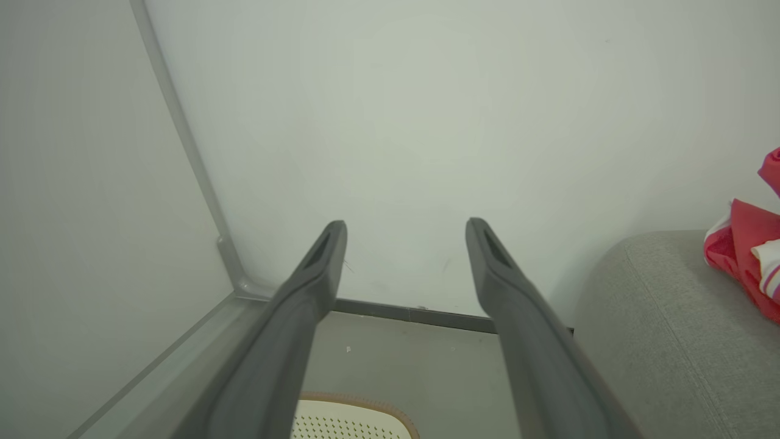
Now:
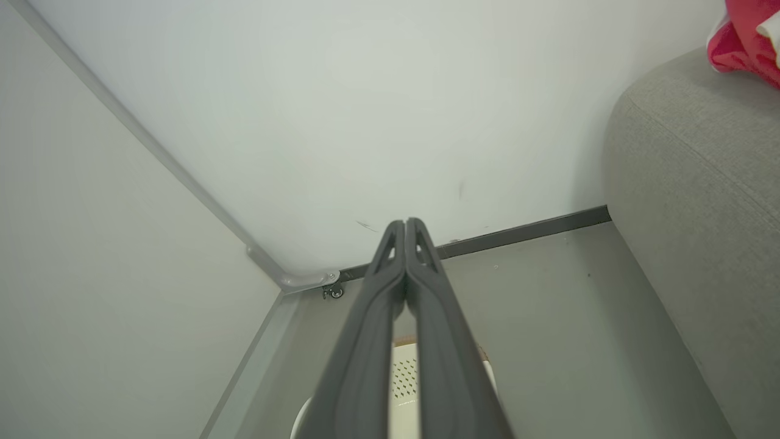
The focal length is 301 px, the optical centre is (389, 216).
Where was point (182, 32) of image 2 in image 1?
[253, 24]
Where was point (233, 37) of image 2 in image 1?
[298, 50]
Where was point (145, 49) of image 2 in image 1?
[210, 22]
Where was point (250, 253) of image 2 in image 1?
[219, 244]
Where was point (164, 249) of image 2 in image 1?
[138, 210]
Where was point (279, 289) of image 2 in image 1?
[232, 289]
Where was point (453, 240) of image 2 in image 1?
[421, 307]
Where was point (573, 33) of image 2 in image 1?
[595, 175]
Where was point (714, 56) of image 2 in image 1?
[709, 251]
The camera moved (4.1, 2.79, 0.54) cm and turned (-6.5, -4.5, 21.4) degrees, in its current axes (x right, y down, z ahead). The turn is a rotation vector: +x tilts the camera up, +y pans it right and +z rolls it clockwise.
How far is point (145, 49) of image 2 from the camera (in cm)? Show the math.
Same point in image 1: (210, 22)
Lens distortion: too large to triangulate
Depth by eye ~ 56.4 cm
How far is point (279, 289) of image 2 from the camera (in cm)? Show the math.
Same point in image 1: (232, 289)
Lens distortion: small
With the camera's turn undone = (232, 289) rotated by (6.5, 4.5, -21.4) degrees = (293, 297)
Shift in x = 293 - 279 = 14 px
Pixels from centre = 293 - 389 = -96 px
Depth = (focal length * move right - pixels from centre * move ahead) / shift = (301 * 4.1 - (-96) * 0.54) / 14 = (1234.1 - (-51.84)) / 14 = 1285.94 / 14 = 91.9 cm
